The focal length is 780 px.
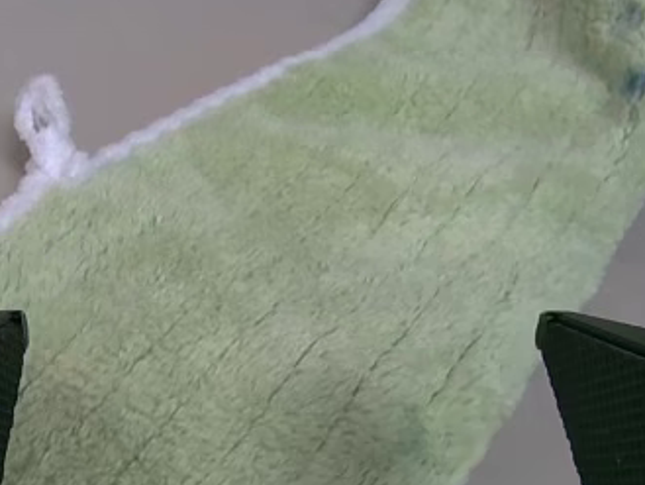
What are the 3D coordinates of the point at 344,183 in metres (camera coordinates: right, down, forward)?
(0.004, -0.013, 0.177)

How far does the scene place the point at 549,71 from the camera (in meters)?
0.23

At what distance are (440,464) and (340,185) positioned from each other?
0.229ft

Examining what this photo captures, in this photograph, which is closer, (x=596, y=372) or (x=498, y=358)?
(x=596, y=372)

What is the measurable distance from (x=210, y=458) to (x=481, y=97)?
13.6 centimetres

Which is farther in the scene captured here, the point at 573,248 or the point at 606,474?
the point at 573,248

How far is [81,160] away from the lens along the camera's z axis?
0.535ft

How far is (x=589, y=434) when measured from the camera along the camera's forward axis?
96 millimetres

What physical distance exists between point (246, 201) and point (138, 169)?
2.5 centimetres

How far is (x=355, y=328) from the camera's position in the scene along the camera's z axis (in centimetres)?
14.4

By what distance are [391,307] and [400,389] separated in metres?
0.02

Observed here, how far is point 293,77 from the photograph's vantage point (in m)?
0.20

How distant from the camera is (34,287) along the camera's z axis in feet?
0.44

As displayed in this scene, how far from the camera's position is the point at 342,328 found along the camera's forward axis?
14.3 cm

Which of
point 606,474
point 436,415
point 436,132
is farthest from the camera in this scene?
point 436,132

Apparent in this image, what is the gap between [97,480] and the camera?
0.11m

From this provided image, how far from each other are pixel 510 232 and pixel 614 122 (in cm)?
6.0

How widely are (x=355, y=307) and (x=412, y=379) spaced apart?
1.8 centimetres

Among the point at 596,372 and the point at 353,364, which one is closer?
the point at 596,372

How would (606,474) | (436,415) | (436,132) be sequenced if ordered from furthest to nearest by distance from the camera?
(436,132), (436,415), (606,474)

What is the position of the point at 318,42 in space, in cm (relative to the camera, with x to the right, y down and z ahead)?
(-0.2, -5.6, 22.2)

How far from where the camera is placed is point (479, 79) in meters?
0.22

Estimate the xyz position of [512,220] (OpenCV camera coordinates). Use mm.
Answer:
(42, -5, 182)
